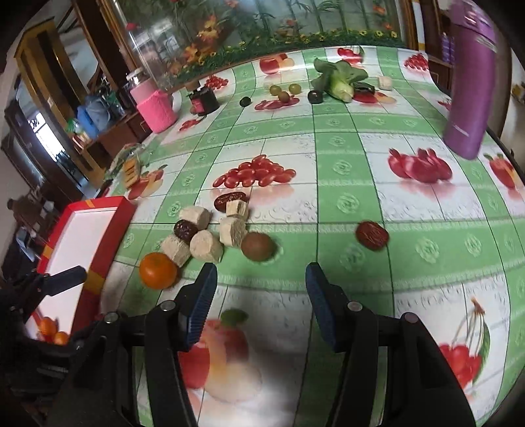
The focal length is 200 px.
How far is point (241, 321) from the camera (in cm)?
13.1
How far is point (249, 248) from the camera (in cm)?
15.0
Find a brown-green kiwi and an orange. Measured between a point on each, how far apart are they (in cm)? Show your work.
Brown-green kiwi: pixel (258, 246), depth ≈ 14.7 cm
Orange: pixel (158, 270), depth ≈ 15.0 cm
Difference in the image plane ≈ 8.7 cm
Depth difference = 15.0 - 14.7 = 0.3 cm
Distance = sqrt(difference in the image plane^2 + depth difference^2) = sqrt(8.7^2 + 0.3^2) = 8.7 cm
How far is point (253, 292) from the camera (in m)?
0.144
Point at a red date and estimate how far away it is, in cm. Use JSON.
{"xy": [372, 235], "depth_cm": 13.0}
